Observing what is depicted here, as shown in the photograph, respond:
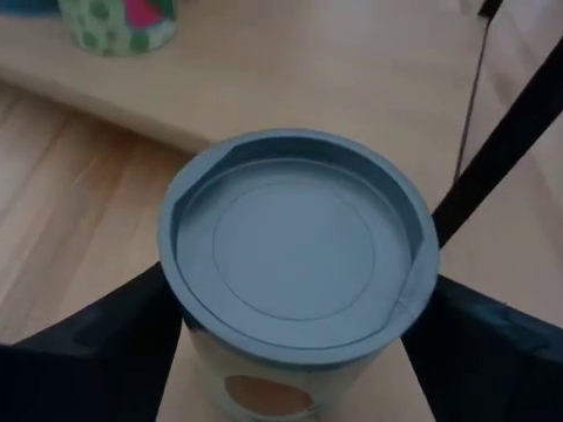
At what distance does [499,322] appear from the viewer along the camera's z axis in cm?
7.1

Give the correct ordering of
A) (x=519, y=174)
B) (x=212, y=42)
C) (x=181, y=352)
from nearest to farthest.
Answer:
1. (x=181, y=352)
2. (x=212, y=42)
3. (x=519, y=174)

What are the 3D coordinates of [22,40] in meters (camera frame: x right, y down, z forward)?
(-0.151, -0.100, 0.212)

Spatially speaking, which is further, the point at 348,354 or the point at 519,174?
the point at 519,174

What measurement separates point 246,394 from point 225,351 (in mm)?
28

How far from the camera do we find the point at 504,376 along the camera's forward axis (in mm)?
67

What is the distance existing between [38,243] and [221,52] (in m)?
0.14

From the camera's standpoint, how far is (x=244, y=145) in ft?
0.32

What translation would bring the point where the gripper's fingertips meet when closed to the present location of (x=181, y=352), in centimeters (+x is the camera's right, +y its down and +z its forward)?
(-4.7, 3.9, 4.8)

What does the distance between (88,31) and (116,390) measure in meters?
0.20

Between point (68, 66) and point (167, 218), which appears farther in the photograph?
point (68, 66)

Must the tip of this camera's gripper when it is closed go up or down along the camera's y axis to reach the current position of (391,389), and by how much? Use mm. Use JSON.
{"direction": "down", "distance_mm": 54}

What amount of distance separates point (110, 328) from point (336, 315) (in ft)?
0.14

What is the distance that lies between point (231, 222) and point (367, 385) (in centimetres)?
10.8

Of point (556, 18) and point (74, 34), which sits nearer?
point (74, 34)

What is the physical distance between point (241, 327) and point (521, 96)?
0.310 ft

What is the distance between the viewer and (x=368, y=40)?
23.9cm

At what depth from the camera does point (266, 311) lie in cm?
8.0

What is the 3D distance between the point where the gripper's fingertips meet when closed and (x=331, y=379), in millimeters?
33

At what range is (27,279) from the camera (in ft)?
0.56

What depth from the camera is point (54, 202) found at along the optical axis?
0.646 ft

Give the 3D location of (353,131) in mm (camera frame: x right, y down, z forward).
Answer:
(35, -38, 186)

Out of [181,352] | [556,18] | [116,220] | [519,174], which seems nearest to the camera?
[181,352]

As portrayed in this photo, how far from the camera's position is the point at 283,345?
0.08m

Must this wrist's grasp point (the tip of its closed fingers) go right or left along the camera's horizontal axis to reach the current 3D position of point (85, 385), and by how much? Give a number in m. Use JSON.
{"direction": "left", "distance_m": 0.032}

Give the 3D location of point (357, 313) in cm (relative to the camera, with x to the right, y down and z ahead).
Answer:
(1.6, 2.2, 8.1)

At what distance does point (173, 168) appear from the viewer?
221 mm
